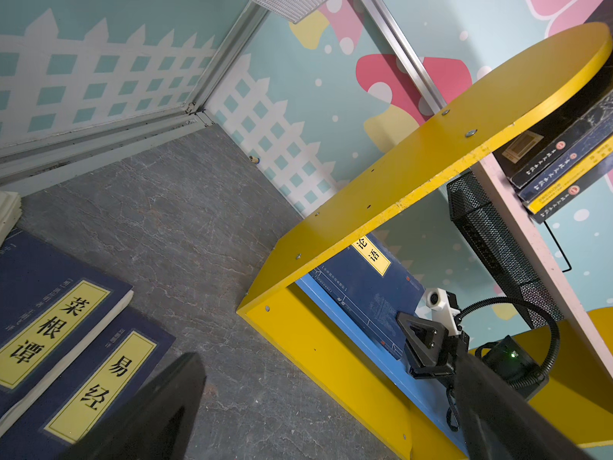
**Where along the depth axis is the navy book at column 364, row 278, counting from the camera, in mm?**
419

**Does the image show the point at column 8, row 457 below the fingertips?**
yes

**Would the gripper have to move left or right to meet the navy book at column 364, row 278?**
right

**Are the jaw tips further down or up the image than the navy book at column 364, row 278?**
down

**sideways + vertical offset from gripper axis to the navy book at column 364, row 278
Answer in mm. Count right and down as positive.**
[65, 177]

